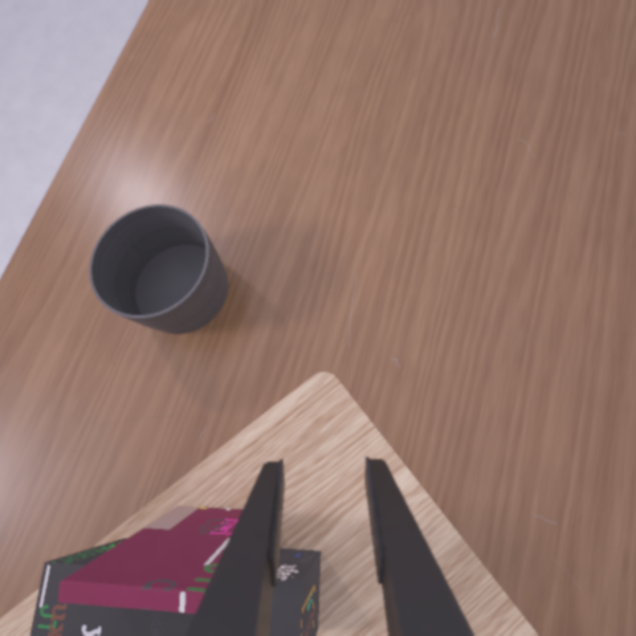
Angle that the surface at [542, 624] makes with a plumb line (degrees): 90
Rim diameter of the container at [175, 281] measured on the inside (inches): 2.4
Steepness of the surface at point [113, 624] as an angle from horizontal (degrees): 0
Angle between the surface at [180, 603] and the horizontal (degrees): 10
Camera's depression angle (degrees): 71
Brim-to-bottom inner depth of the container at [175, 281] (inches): 1.5
